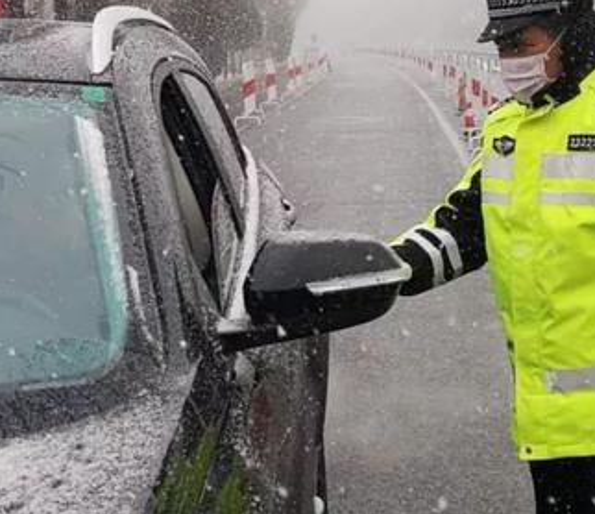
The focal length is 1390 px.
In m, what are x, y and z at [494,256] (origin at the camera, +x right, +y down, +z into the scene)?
(0.46, 0.00, 3.32)

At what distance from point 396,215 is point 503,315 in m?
10.2

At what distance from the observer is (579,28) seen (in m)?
3.13

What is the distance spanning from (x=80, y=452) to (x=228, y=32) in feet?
134

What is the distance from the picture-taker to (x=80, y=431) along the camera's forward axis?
84.4 inches

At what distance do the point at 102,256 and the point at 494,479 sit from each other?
3486mm

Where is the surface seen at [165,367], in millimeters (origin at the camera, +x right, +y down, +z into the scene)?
(-223, 186, 2346)

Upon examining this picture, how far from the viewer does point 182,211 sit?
2830 mm

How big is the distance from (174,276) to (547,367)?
1.05 m

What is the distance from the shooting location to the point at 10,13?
25485 millimetres

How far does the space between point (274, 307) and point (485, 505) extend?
315 cm

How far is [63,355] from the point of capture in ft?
7.81

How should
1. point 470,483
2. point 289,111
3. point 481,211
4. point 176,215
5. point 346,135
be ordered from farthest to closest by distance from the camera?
point 289,111 → point 346,135 → point 470,483 → point 481,211 → point 176,215

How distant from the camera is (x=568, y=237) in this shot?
3065 millimetres

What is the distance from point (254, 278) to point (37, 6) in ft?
127

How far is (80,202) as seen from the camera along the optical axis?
8.59 ft

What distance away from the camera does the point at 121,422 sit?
2158 mm

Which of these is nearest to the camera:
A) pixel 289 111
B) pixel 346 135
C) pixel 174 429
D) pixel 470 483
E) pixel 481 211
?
pixel 174 429

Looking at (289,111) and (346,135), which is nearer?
(346,135)

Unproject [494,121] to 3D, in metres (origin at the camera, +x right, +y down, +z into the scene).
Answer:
(0.47, -0.32, 3.36)

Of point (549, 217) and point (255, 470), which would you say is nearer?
point (255, 470)

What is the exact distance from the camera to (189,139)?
349 centimetres

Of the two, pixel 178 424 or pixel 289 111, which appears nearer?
pixel 178 424
